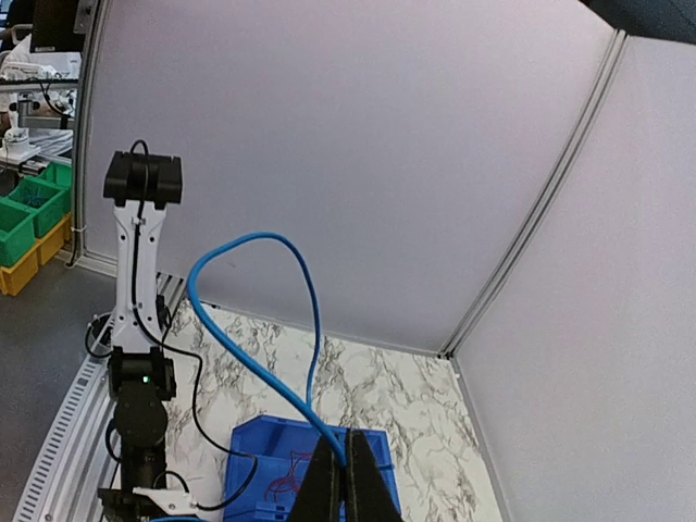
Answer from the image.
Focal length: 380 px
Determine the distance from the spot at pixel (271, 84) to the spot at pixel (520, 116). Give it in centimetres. 51.8
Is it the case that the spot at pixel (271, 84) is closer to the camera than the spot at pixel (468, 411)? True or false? True.
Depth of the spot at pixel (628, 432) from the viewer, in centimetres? 43.0
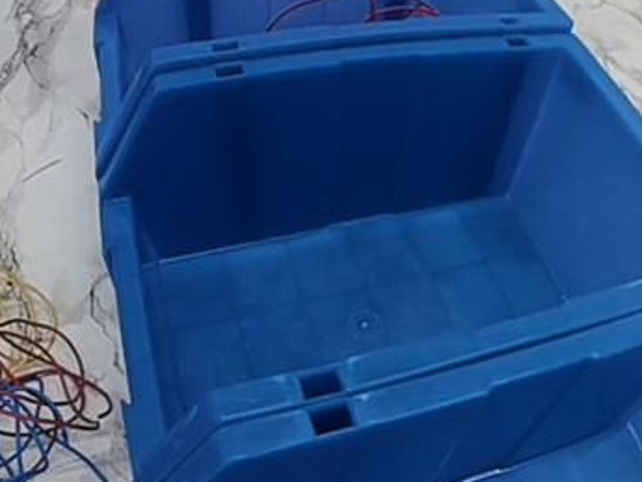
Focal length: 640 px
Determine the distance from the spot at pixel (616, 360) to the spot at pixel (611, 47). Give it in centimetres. 38.7
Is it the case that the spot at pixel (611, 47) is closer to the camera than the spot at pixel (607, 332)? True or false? False.
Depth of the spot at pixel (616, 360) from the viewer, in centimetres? 19.1
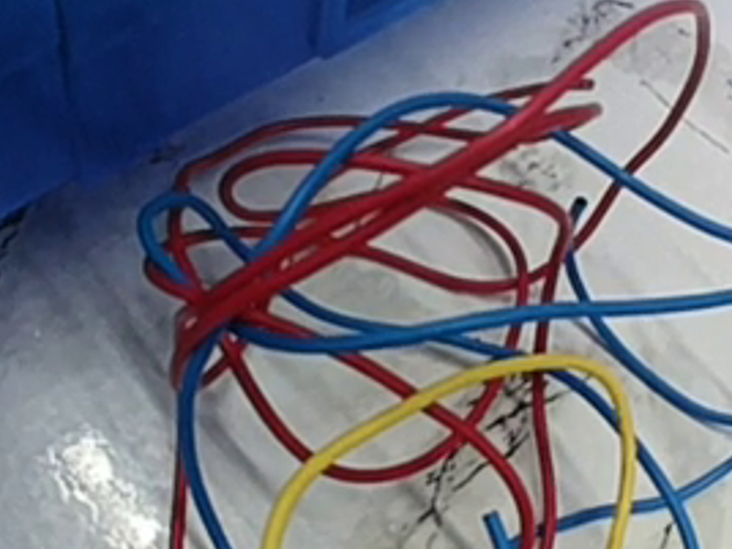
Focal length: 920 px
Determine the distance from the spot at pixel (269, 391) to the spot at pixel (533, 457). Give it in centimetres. 4.0
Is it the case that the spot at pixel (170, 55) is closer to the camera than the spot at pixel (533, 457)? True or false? True.
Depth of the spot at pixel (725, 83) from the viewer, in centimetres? 18.3
